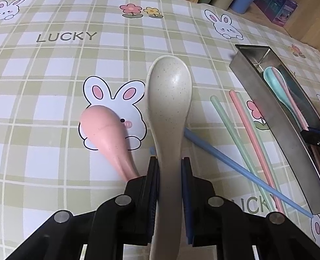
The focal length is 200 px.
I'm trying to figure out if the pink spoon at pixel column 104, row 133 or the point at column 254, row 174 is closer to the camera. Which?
The pink spoon at pixel column 104, row 133 is nearer.
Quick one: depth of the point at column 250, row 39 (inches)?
Approximately 15.1 inches.
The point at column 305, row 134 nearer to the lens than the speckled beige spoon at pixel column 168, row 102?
No.
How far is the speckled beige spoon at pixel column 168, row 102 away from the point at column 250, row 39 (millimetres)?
My estimate is 363 millimetres.
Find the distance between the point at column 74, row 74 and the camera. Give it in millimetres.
Its depth is about 224 millimetres.
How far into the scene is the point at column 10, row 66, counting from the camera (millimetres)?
Somewhere near 203 millimetres.
